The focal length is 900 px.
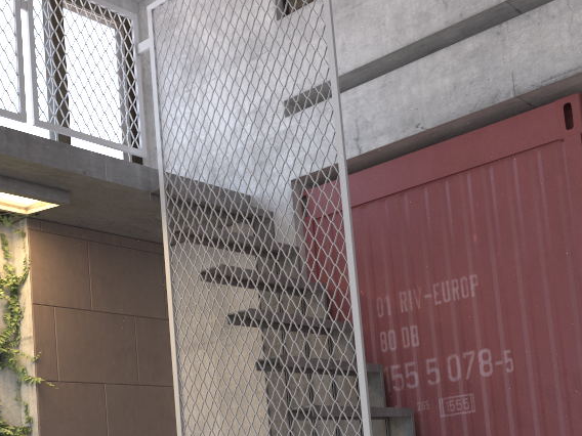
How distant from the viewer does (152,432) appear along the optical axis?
6.19 metres

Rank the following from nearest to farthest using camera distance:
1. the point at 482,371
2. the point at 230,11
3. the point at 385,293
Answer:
the point at 482,371, the point at 385,293, the point at 230,11

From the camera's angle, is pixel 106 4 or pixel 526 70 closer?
pixel 526 70

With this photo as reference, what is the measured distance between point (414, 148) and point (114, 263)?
2190 mm

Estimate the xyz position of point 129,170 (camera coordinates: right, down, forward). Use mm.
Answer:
(-984, -286, 5571)

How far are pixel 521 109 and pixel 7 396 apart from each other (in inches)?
140

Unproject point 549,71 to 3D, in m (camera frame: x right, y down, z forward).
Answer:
(1.38, -0.76, 5.20)

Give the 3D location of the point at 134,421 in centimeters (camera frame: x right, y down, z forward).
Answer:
(-109, 140, 610)

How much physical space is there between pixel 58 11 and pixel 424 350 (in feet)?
12.0

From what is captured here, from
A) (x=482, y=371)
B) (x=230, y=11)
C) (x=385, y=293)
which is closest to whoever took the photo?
(x=482, y=371)

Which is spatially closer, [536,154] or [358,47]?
[536,154]

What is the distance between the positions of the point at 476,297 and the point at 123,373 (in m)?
2.46

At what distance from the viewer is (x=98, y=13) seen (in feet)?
23.5

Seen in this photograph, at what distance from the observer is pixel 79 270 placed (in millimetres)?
6085

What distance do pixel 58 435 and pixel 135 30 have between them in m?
2.62

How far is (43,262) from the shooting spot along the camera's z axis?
587cm

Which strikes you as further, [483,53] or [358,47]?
[358,47]

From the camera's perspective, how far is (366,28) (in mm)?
6047

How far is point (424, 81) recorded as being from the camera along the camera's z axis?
18.7 ft

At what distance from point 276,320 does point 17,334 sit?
1829 mm

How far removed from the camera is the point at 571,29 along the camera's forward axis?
5166mm

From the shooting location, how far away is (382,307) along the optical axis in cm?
572

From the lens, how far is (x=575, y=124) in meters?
5.15
